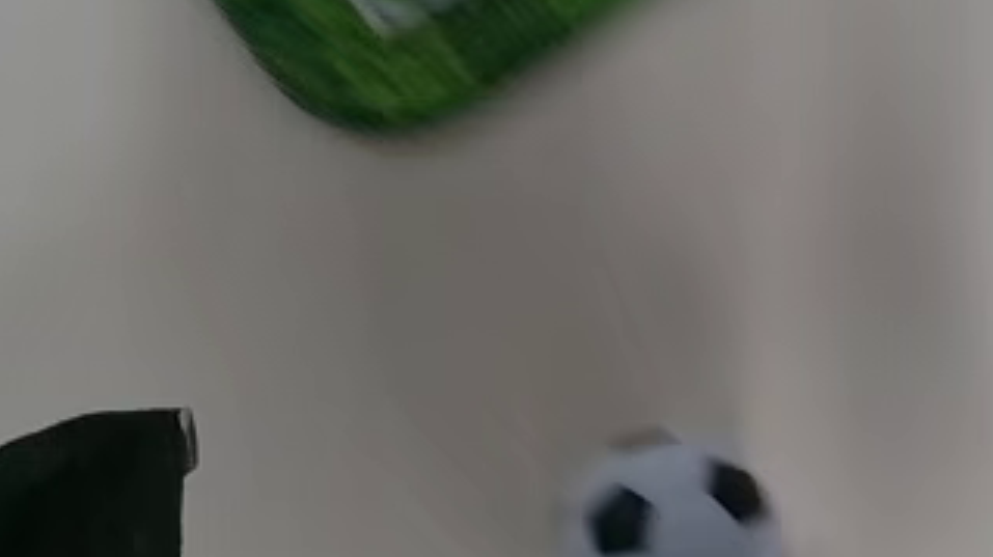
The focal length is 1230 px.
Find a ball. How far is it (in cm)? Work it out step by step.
Location: (667, 549)
Endpoints: (561, 552), (782, 552)
Size in pixels = 782 - 561 = 221 px
Real size ~ 2.3 cm
Distance = focal length * real size / size in pixels = 1230 * 2.3 / 221 = 12.8 cm
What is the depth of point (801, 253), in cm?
14.3
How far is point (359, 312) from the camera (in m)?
0.139
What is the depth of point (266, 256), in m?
0.141
